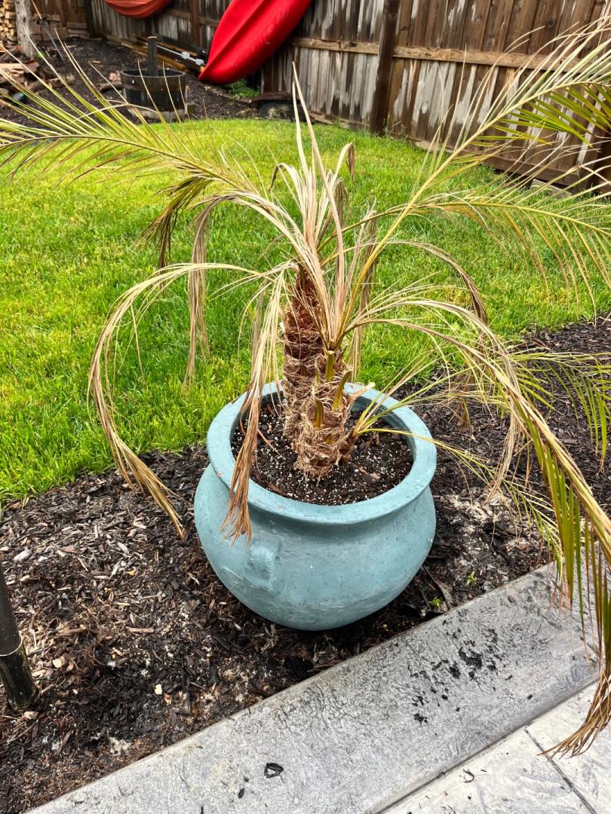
Q: Width of the teal ceramic pot please. Give it in cm.
A: 51 centimetres
Q: Give the 3D distance separating the teal ceramic pot located at (x=319, y=537) and the pot rim located at (x=315, y=509). Give it in cm.
A: 7 centimetres
Q: would the fibrous trunk located at (x=314, y=387) be more than 20 centimetres across
(Y/N)
A: N
Q: Need to know how long the pot rim is before moving on. Give it in cm.
A: 46 centimetres
